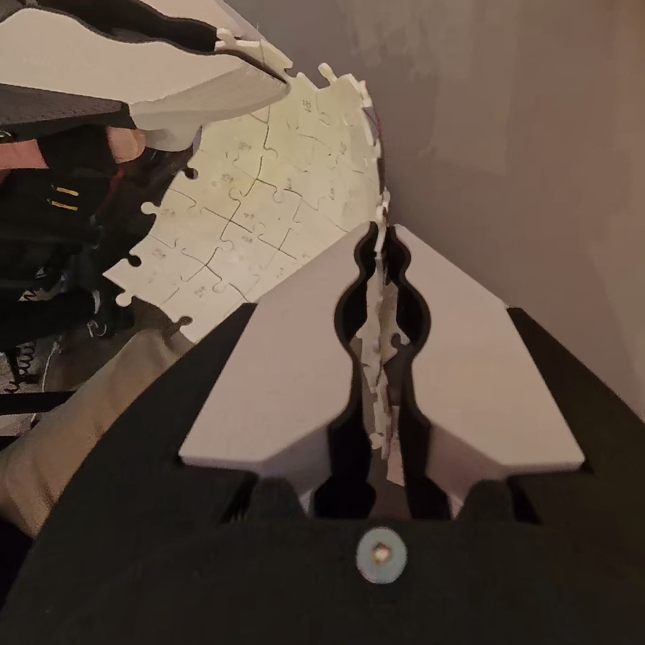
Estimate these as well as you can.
the shell at (259, 201) distance to camera: 19 cm
the spot at pixel (434, 352) distance from viewpoint: 8 cm
range to the spot at pixel (236, 258): 20 cm
farther from lens, the spot at pixel (227, 256) or the spot at pixel (288, 109): the spot at pixel (227, 256)
the spot at pixel (98, 259)/the spot at pixel (278, 350) farther from lens: the spot at pixel (98, 259)
estimated depth of the spot at pixel (211, 144): 19 cm
